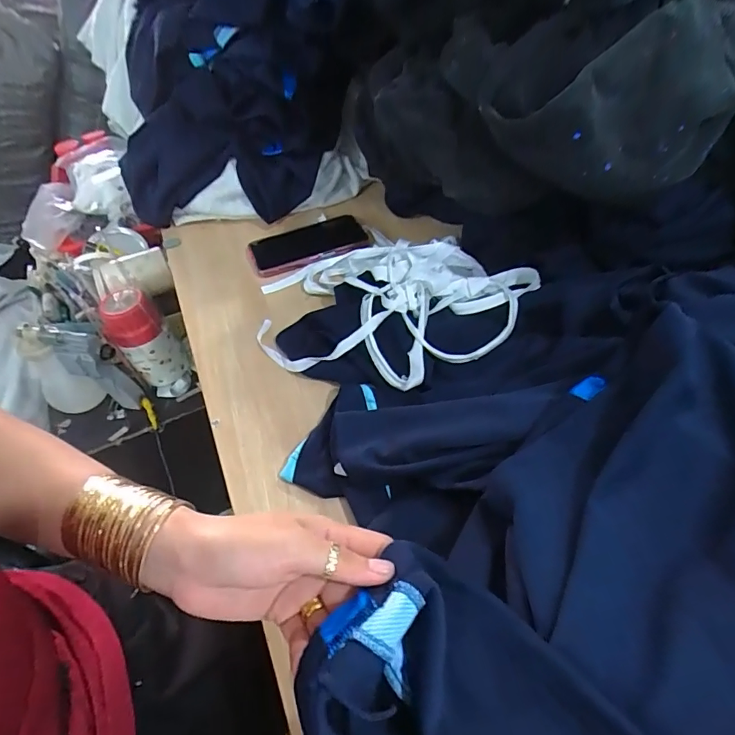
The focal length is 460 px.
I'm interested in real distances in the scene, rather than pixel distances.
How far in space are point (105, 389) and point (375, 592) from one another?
2.667 ft

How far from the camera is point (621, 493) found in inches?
11.48

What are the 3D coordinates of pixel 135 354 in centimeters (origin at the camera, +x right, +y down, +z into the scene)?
(-44.8, -2.5, 87.9)

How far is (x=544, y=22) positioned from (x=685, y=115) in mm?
159

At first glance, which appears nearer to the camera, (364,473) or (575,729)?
(575,729)

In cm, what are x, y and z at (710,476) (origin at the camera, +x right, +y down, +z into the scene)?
(21.2, 6.7, 28.1)

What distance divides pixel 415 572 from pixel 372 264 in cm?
38.5

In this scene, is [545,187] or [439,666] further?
[545,187]

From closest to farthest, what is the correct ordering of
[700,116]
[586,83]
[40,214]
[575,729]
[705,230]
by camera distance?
1. [575,729]
2. [586,83]
3. [700,116]
4. [705,230]
5. [40,214]

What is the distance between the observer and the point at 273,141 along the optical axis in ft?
2.069

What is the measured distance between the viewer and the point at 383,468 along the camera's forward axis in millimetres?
379

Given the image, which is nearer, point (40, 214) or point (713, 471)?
point (713, 471)

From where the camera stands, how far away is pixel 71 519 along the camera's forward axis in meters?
0.272

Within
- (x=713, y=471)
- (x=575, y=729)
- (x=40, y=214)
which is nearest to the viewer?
(x=575, y=729)

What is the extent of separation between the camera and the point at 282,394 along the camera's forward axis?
0.498 m

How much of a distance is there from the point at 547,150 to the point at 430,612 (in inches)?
15.72

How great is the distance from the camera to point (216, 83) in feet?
2.061

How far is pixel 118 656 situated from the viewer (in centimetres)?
31.9

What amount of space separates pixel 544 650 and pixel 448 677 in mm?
58

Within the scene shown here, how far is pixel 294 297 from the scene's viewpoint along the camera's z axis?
58.9 cm

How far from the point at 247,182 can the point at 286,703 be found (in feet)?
2.067

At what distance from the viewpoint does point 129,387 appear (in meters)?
0.915

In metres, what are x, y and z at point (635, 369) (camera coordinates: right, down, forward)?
(0.192, 0.001, 0.326)
